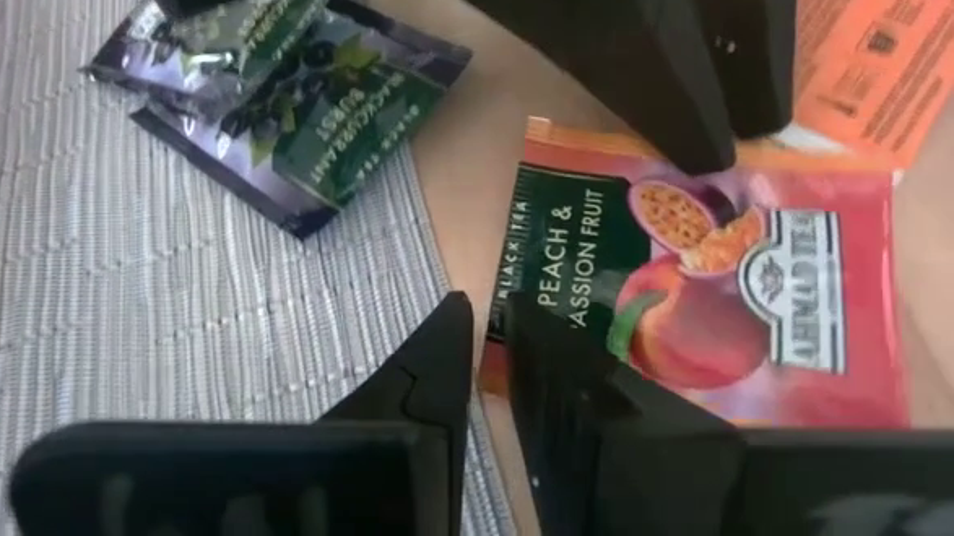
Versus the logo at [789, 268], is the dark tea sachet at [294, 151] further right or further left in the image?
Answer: left
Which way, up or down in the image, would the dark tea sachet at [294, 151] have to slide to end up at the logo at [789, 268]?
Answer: down
